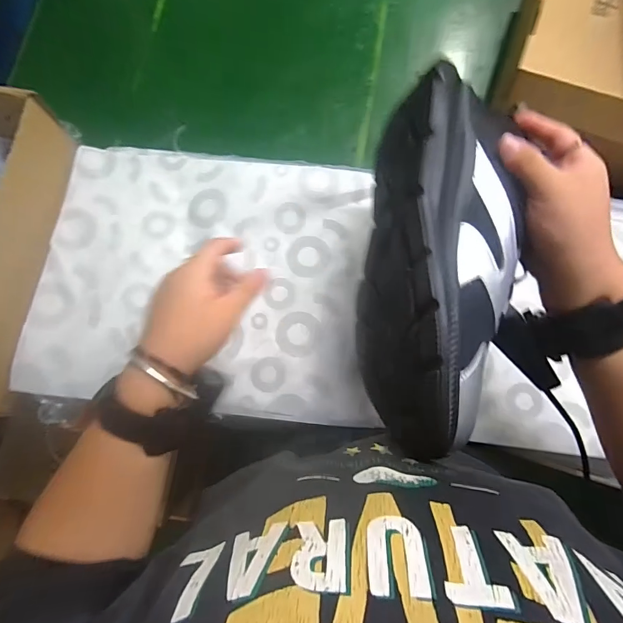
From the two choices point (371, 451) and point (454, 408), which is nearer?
point (454, 408)

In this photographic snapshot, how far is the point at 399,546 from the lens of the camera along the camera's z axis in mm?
176

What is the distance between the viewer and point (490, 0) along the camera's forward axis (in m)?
0.550

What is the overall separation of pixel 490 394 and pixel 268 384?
22.9 centimetres

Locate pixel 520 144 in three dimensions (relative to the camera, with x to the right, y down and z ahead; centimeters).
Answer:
(14.2, -11.3, 26.2)

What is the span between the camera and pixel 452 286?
0.787 ft

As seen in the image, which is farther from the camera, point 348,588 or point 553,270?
point 553,270

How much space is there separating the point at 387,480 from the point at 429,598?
0.067 m

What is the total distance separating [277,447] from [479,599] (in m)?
0.290

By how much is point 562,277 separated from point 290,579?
25.3 cm

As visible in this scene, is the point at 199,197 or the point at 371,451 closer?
the point at 371,451

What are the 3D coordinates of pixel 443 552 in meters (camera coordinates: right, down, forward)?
(0.060, 0.109, 0.174)

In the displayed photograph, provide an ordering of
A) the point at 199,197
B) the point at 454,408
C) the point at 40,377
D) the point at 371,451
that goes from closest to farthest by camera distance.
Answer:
the point at 454,408 < the point at 371,451 < the point at 40,377 < the point at 199,197

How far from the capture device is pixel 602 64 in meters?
0.388

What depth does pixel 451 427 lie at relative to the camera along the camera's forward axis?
0.765ft

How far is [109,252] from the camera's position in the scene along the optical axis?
1.380ft

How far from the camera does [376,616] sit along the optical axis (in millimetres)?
153

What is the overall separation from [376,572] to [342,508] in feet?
0.124

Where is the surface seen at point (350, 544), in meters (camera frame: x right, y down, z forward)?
(0.018, 0.108, 0.179)

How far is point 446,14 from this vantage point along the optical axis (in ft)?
1.814

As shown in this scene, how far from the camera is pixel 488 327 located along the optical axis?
25.2 cm

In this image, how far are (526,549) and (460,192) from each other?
8.31 inches

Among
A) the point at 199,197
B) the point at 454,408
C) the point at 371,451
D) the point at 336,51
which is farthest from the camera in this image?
the point at 336,51
